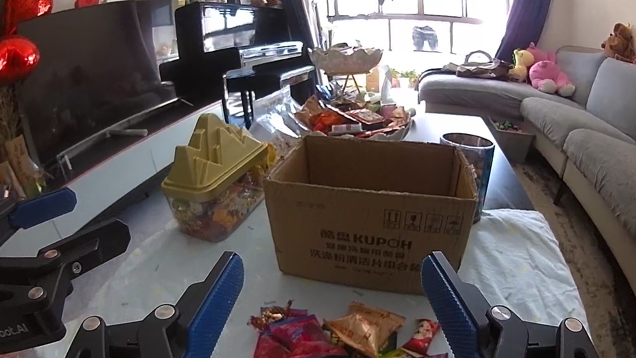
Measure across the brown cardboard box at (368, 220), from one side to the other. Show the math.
Actual span ≈ 20.4 cm
Opposite edges: (364, 287), (374, 141)
Apparent span = √((374 − 364)² + (287 − 141)²) = 146 px
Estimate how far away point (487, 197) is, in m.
0.529
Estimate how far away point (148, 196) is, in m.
1.400
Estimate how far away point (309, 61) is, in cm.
260.7
